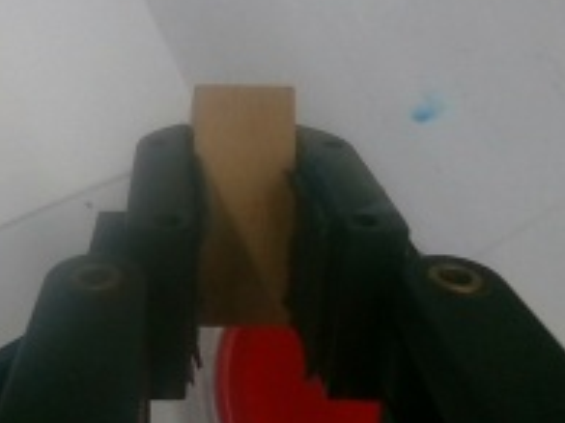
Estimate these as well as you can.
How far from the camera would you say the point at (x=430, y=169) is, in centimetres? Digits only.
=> 20.5
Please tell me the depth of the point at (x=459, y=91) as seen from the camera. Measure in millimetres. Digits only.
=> 215
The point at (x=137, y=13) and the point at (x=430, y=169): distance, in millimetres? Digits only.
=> 105
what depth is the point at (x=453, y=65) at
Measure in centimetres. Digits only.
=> 21.7
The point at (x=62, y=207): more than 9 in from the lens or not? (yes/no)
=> No
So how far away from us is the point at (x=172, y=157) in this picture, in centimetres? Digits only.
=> 9.3
